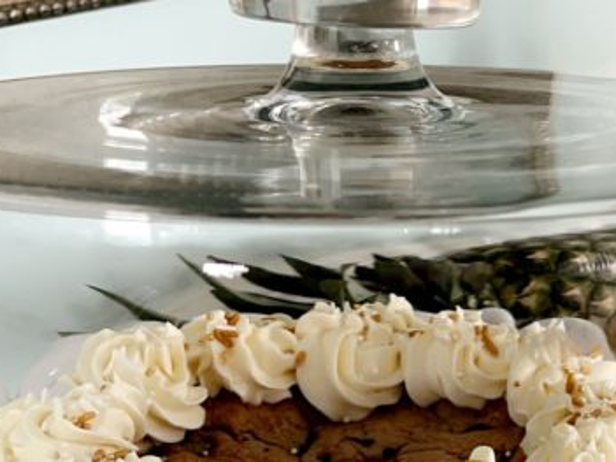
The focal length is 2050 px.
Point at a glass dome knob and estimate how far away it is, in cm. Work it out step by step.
Location: (353, 23)
Edges: (230, 6), (474, 20)
Span in the image = √((474 - 230)² + (20 - 6)²) = 244 px
Actual span ≈ 7.1 cm
Depth = focal length · actual span / span in the image = 2050 · 7.1 / 244 = 59.7 cm
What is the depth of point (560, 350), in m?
0.653
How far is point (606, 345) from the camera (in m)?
0.644
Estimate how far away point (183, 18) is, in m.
0.851
